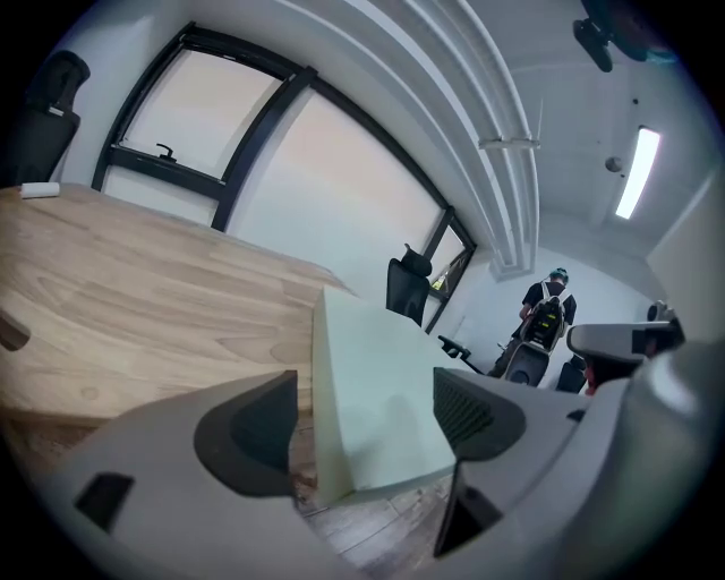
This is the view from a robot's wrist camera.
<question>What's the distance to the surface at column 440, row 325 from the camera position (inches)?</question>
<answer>83.1 in</answer>
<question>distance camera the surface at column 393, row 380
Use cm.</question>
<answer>14.6 cm</answer>
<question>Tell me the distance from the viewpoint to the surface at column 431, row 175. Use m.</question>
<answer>1.211 m</answer>
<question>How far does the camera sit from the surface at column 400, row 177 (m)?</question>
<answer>1.188 m</answer>
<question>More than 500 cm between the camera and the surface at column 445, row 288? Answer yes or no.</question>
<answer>no</answer>
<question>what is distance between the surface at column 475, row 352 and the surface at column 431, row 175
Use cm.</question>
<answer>260.1 cm</answer>
